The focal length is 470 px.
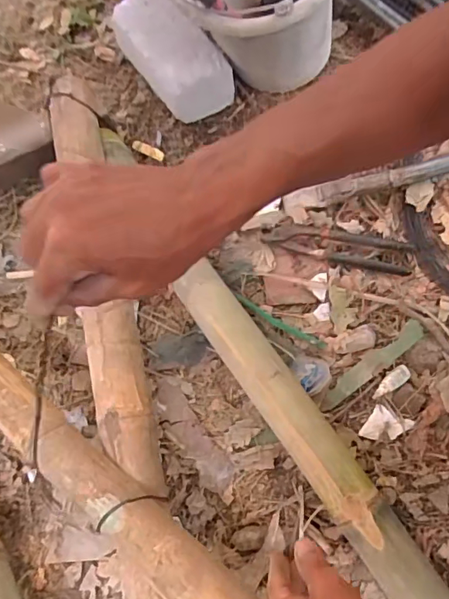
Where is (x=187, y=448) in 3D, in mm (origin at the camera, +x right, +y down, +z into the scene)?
(-40, 197, 612)

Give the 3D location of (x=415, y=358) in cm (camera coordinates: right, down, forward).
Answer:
(25.9, 7.9, 58.0)

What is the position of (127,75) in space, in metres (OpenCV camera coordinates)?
(-0.139, -0.361, 0.873)

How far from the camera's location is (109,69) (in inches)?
35.35

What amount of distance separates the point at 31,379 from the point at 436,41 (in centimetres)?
63.1

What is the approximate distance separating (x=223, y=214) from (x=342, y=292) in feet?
1.17

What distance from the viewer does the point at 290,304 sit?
667 mm

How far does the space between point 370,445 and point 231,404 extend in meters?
0.19

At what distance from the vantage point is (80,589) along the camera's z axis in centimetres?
58.8

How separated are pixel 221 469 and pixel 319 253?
0.33 m

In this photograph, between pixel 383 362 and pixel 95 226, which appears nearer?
pixel 95 226

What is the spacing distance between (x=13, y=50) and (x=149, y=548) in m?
0.83

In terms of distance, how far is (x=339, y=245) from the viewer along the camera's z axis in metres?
0.68

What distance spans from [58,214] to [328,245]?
1.439 ft

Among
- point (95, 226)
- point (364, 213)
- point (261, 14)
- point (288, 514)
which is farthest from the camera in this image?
point (364, 213)

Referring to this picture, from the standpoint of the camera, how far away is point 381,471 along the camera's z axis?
533 millimetres

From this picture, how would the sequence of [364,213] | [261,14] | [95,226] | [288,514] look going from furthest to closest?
[364,213], [261,14], [288,514], [95,226]

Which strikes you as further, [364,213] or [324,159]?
[364,213]

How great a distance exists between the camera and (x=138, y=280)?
0.34 meters

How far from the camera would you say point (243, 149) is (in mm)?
326

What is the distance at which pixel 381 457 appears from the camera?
54.1 centimetres

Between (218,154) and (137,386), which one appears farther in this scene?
(137,386)

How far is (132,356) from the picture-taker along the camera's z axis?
0.59 meters
